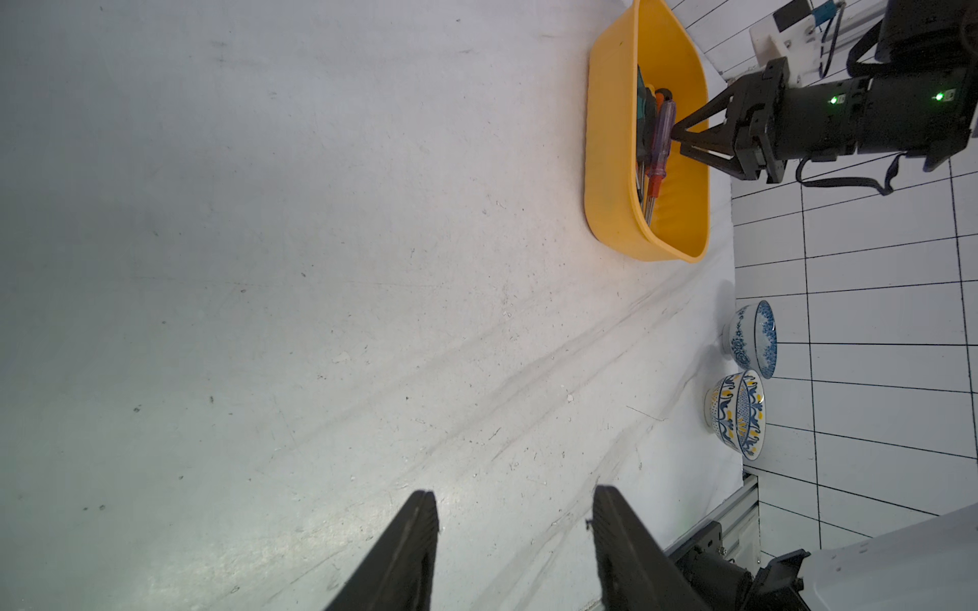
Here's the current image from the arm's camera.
To line the gripper up with the screwdriver located at x=660, y=147 in its own frame, it must move 2.5 in up.
In the left-right direction, the screwdriver located at x=660, y=147 is displaced from the claw by 6.9 in to the right.
